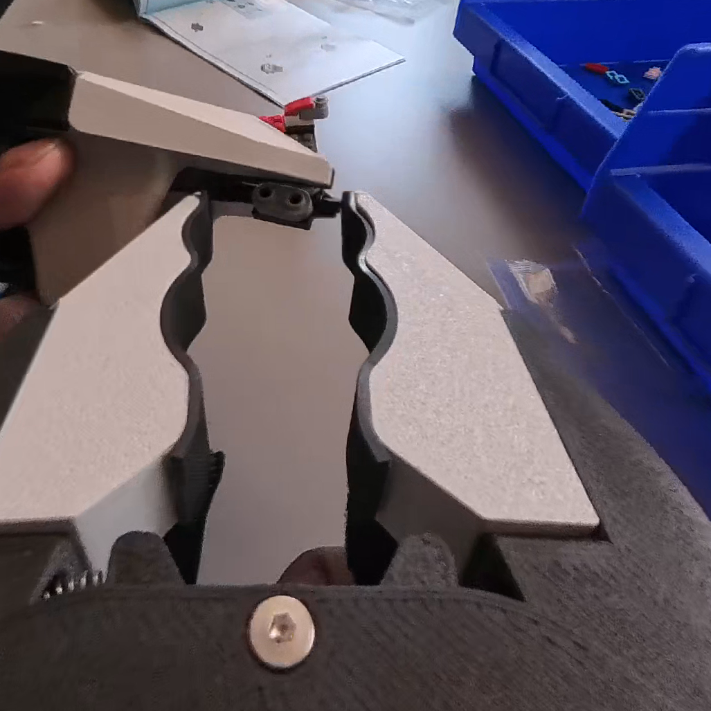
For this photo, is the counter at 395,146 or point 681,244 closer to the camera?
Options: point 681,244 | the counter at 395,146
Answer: point 681,244
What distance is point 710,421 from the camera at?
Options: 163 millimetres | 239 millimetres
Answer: 239 millimetres
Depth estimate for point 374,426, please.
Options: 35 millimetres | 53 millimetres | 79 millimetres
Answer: 79 millimetres
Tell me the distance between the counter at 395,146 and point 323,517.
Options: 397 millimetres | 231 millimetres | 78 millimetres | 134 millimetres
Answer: 231 millimetres
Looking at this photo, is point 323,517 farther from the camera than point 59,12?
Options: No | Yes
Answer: No
